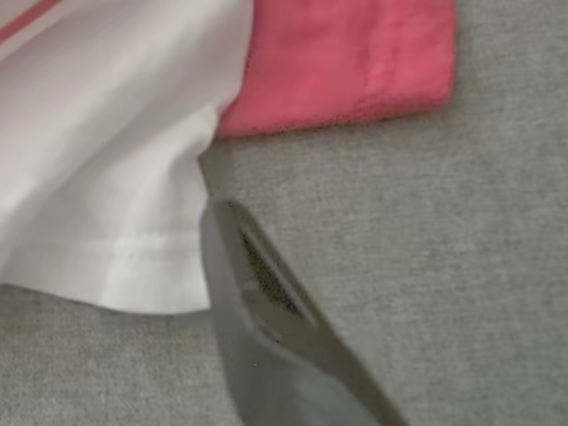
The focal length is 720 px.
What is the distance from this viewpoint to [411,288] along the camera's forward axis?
0.549 feet

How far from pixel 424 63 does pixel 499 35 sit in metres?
0.020

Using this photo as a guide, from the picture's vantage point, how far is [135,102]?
0.561 ft

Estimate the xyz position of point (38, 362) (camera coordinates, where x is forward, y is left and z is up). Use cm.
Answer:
(16.7, 5.7, -3.6)

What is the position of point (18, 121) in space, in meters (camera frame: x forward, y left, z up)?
(0.164, 0.062, 0.022)

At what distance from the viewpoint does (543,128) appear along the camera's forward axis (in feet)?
0.592

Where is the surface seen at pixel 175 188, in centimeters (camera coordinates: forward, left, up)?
(17.3, 2.5, 0.6)

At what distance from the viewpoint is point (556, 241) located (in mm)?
169

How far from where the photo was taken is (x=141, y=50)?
0.171 m

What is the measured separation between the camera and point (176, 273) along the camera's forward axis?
0.170 m

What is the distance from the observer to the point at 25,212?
0.158 metres

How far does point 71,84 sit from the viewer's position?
16.7 cm

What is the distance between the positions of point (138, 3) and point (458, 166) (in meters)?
0.082

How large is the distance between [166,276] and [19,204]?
0.038 metres

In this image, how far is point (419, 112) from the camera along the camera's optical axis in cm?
18.5

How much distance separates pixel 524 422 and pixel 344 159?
0.064 metres
